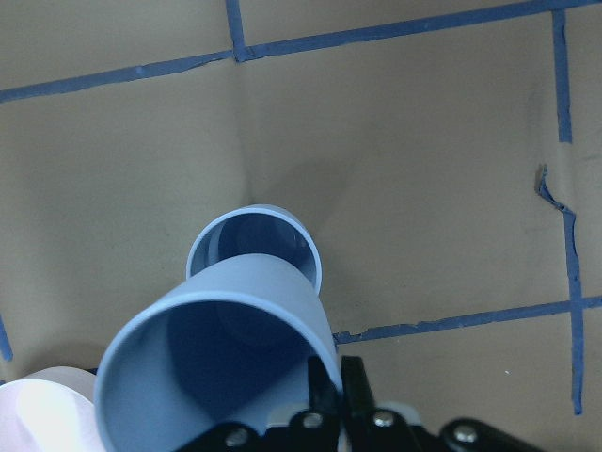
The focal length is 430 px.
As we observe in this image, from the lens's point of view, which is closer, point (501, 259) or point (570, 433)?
point (501, 259)

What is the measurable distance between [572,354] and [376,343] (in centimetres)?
16.6

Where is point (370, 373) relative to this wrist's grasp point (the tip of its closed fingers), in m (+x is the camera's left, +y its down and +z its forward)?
(-0.043, 0.068, 0.211)

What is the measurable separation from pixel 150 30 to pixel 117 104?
61 mm

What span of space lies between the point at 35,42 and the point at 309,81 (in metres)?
0.21

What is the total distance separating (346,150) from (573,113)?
17.7 cm

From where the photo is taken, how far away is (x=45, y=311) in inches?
14.38

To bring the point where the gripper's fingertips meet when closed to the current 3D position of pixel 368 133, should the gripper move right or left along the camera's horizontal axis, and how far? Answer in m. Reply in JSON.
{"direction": "right", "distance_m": 0.037}

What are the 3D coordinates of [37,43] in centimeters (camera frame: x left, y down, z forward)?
(20.6, -13.7, 33.0)

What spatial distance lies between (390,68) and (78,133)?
9.77 inches

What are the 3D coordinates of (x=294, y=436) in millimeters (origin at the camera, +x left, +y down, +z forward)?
(3, 52, 107)

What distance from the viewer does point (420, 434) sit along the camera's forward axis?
0.11m

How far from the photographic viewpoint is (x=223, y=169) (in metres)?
0.34

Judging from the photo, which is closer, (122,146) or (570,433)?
(122,146)

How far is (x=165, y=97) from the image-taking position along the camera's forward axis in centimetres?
33.6

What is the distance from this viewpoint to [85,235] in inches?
13.96

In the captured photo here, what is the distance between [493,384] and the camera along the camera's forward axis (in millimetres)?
371

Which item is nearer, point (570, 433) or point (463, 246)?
point (463, 246)

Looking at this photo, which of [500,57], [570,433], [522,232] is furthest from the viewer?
[570,433]

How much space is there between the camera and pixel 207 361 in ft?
0.68

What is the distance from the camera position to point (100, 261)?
0.36 meters

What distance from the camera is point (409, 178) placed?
1.128 feet

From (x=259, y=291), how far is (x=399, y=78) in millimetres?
242

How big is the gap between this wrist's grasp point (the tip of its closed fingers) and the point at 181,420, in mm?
62

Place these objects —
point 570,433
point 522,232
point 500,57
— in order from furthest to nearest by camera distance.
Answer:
point 570,433 → point 522,232 → point 500,57

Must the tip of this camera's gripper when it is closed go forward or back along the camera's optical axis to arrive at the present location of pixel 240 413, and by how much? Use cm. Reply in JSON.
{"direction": "forward", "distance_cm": 2.6}

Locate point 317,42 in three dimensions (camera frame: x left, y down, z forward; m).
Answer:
(-0.008, -0.136, 0.328)
